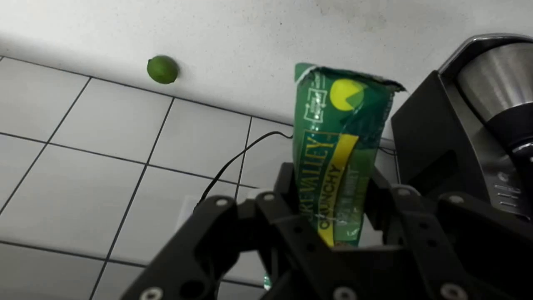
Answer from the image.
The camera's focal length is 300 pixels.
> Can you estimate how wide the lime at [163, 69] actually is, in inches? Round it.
3 inches
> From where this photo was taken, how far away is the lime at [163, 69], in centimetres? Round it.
65 centimetres
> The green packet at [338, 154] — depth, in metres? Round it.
0.13 metres
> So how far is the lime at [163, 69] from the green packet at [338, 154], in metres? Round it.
0.60 metres
